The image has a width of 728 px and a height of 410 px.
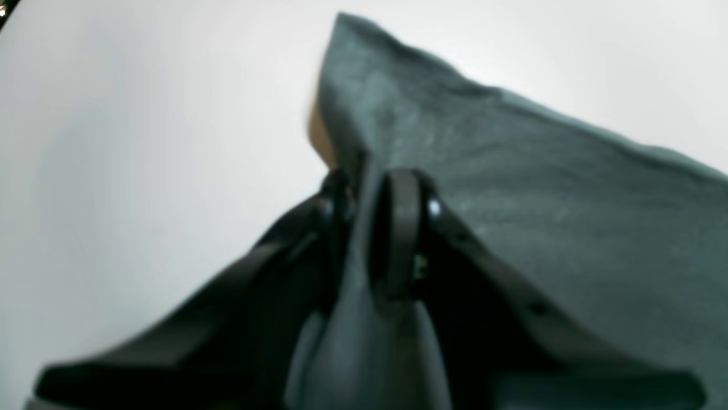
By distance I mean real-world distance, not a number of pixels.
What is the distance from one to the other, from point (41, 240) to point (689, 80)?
29.0 cm

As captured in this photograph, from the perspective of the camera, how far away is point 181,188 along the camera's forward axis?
129 mm

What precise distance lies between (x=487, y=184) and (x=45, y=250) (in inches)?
7.20

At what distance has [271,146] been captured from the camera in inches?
5.26

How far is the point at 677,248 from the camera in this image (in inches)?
4.90

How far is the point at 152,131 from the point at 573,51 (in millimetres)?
194

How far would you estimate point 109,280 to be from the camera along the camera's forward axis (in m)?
0.121

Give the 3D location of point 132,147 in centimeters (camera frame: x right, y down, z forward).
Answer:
(-10.3, -2.6, 13.3)

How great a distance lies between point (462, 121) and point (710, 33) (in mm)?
134

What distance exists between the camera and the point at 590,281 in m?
0.125

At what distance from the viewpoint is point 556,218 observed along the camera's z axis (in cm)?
12.8

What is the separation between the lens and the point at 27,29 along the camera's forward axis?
0.141 meters

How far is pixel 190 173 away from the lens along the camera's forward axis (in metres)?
0.131

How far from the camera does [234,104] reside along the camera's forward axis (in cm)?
13.8

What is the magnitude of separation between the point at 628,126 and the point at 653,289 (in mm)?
69

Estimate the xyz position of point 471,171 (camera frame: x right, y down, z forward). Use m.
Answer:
(0.042, -0.015, 0.129)

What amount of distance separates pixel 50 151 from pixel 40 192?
18mm

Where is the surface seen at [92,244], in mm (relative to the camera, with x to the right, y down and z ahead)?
(-113, 15, 124)
